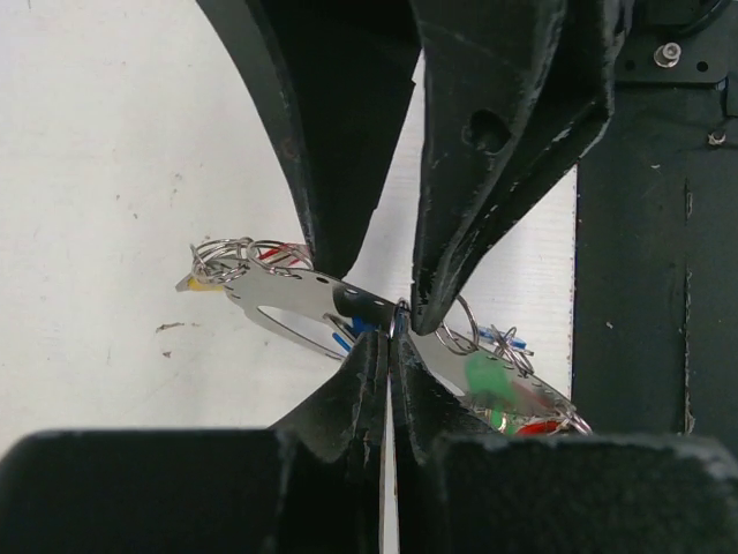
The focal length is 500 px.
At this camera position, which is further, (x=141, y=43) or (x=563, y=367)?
(x=141, y=43)

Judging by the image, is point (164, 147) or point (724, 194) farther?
point (164, 147)

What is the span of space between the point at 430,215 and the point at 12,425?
323 millimetres

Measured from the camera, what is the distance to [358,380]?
0.335 feet

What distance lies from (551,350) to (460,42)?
0.768ft

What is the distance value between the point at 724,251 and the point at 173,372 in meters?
0.32

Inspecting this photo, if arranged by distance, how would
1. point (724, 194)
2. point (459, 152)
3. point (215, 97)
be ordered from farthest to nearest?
point (215, 97) > point (724, 194) > point (459, 152)

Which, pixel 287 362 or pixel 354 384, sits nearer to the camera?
pixel 354 384

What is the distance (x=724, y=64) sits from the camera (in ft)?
0.88

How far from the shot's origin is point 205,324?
29.9 cm

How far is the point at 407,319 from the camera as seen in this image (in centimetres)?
15.1

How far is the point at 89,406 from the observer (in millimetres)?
305

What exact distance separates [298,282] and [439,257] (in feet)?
0.22

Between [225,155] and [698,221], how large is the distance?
0.899 feet

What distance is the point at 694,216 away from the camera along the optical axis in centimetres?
26.8

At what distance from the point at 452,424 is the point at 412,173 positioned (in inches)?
8.96

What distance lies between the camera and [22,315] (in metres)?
0.31

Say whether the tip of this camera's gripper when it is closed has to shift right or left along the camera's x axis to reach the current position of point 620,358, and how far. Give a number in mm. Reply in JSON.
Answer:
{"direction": "right", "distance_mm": 133}

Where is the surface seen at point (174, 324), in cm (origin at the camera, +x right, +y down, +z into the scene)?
(-11.4, 2.8, 30.1)

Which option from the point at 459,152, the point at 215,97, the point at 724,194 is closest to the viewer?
the point at 459,152

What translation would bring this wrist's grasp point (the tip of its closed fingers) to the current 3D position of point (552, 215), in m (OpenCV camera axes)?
(0.098, -0.055, 0.130)

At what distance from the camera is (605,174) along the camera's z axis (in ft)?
0.91

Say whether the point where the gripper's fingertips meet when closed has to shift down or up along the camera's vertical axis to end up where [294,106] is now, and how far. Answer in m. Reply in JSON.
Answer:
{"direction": "up", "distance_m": 0.057}

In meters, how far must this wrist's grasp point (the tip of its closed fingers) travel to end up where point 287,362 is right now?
0.15

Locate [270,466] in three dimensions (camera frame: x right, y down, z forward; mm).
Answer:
(-6, 12, 33)

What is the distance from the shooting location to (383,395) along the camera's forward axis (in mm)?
98

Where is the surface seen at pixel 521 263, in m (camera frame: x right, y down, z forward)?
(0.086, -0.007, 0.279)
